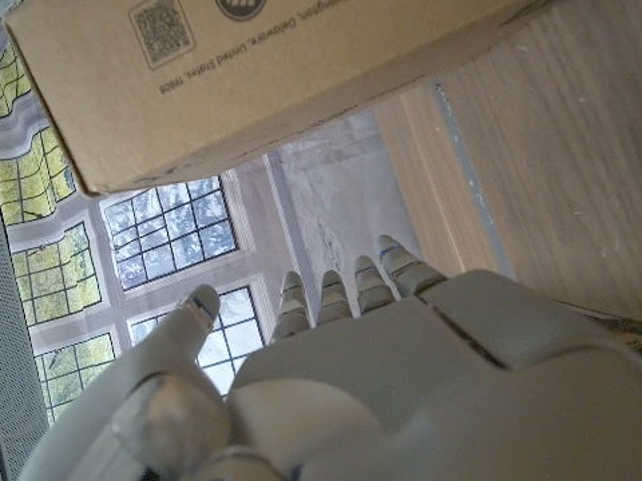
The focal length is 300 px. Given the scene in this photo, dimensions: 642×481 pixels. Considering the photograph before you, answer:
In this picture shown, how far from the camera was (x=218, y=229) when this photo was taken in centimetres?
54.3

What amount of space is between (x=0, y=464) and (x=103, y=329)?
790mm

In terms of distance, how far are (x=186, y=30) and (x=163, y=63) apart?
13 mm

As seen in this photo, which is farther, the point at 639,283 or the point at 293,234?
the point at 293,234

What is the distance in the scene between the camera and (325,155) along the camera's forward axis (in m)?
0.54

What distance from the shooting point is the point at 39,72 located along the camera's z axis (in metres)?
0.10

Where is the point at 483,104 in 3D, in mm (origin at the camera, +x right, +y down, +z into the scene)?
(108, -85, 220)

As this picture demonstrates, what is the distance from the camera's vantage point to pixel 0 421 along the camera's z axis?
85.4 centimetres

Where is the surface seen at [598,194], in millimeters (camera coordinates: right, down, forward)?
(127, -19, 155)

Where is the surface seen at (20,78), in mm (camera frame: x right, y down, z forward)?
(-745, -371, 663)

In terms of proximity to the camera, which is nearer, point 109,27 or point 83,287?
point 109,27

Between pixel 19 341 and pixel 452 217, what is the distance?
54.35 inches

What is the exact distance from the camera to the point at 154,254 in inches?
22.03

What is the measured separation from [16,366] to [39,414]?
0.17 metres

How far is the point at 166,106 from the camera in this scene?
0.11 m

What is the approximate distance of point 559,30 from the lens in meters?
0.15

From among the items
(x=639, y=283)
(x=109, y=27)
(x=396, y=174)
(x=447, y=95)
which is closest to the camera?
(x=109, y=27)

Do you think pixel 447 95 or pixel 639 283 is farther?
pixel 447 95

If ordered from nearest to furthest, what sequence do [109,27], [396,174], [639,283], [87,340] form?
[109,27] → [639,283] → [396,174] → [87,340]

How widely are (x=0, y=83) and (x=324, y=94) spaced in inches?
41.18

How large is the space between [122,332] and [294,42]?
0.66 meters

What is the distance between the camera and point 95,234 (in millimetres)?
589

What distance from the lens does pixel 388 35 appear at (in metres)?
0.11
